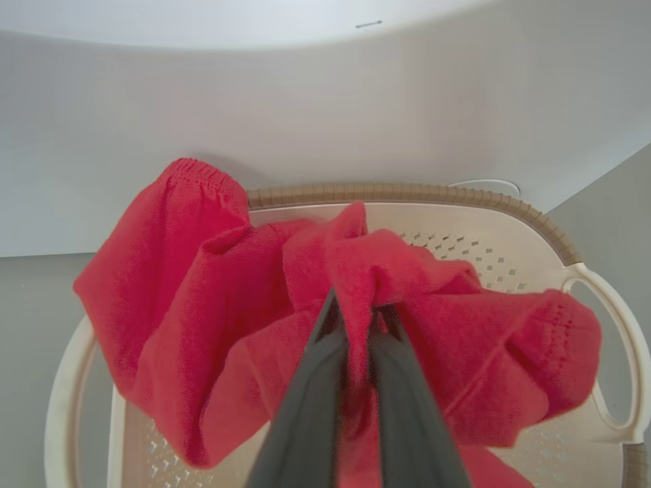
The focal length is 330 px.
depth reading for the surface at <26, 369>	279 millimeters
farther item, the surface at <367, 192> vs the surface at <65, 471>	the surface at <367, 192>
the surface at <164, 195> depth (from camera)	165 millimeters
